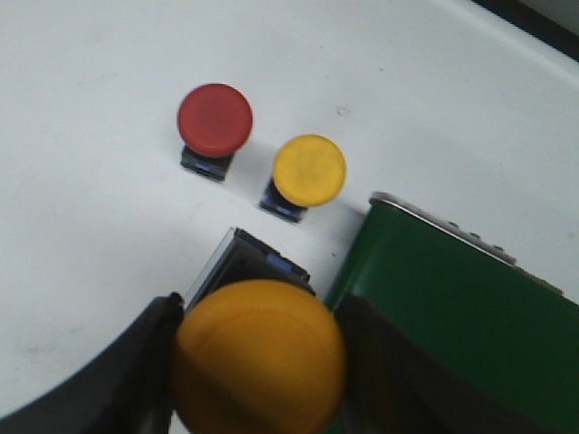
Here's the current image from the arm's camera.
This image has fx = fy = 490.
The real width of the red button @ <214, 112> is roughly 3.7 centimeters.
